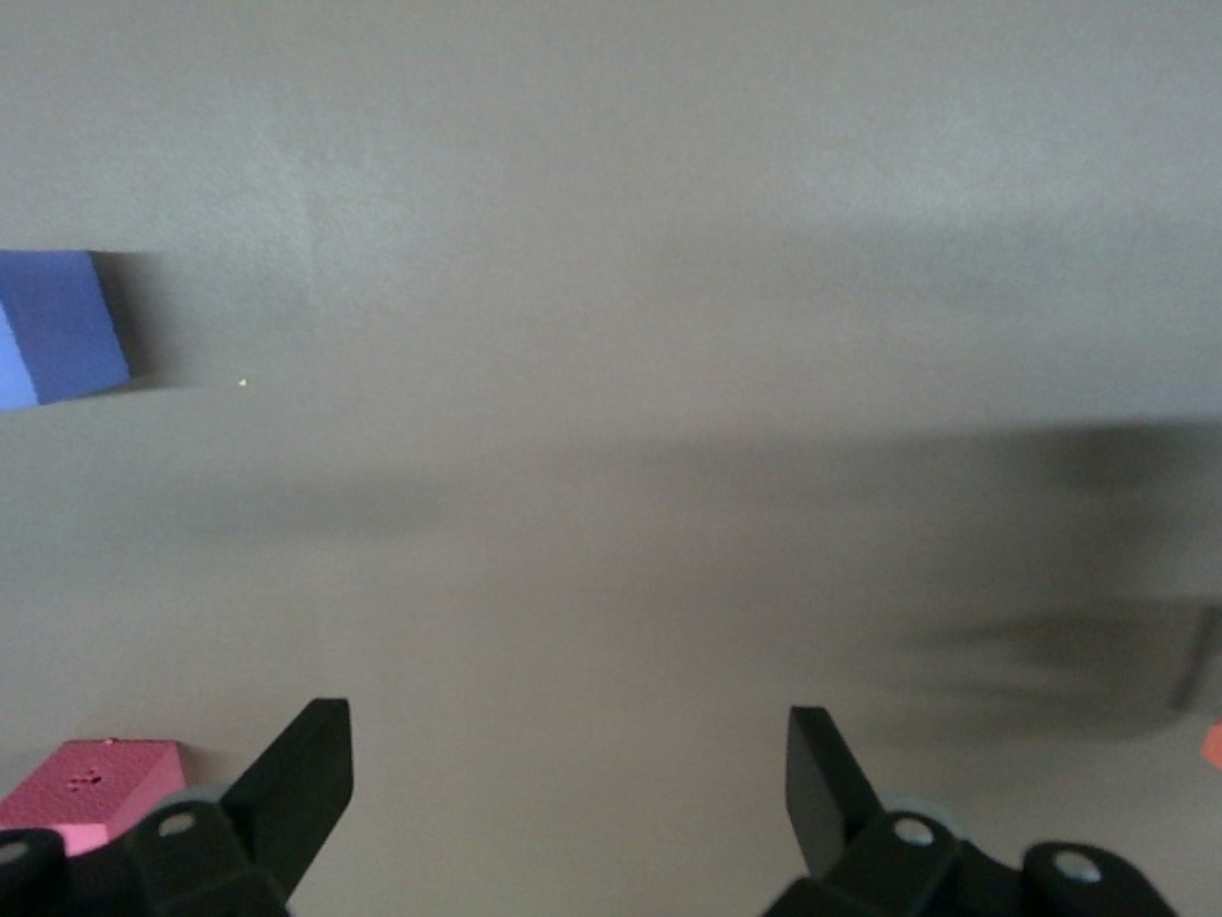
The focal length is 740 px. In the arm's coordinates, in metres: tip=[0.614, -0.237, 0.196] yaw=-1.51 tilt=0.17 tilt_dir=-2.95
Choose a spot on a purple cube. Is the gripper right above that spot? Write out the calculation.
Purple cube: pixel (60, 329)
Going straight down, the gripper lands at: (585, 491)
Gap right in the picture ≈ -0.211 m
Gap up in the picture ≈ 0.084 m
Picture right, in the arm's axes = (cos(yaw), sin(yaw)) = (cos(-1.51), sin(-1.51)) = (0.061, -0.998)
Picture up, in the arm's axes = (-sin(yaw), cos(yaw)) = (0.998, 0.061)
Move = gap right × picture right + gap up × picture up = -0.211 × (0.061, -0.998) + 0.084 × (0.998, 0.061) = (0.071, 0.216) m
New position = tip + move = (0.614, -0.237) + (0.071, 0.216) = (0.685, -0.021) m
Length of the move = √(0.071² + 0.216²) = 0.227 m
Lined up (within 0.02 m)? 0.227 ≥ 0.02, so no
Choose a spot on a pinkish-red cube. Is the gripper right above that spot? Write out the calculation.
Pinkish-red cube: pixel (96, 793)
Going straight down, the gripper lands at: (585, 491)
Gap right in the picture ≈ -0.244 m
Gap up in the picture ≈ -0.140 m
Picture right, in the arm's axes = (cos(yaw), sin(yaw)) = (cos(-1.51), sin(-1.51)) = (0.061, -0.998)
Picture up, in the arm's axes = (-sin(yaw), cos(yaw)) = (0.998, 0.061)
Move = gap right × picture right + gap up × picture up = -0.244 × (0.061, -0.998) + (-0.140) × (0.998, 0.061) = (-0.155, 0.235) m
New position = tip + move = (0.614, -0.237) + (-0.155, 0.235) = (0.459, -0.002) m
Length of the move = √((-0.155)² + 0.235²) = 0.282 m
Lined up (within 0.02 m)? 0.282 ≥ 0.02, so no
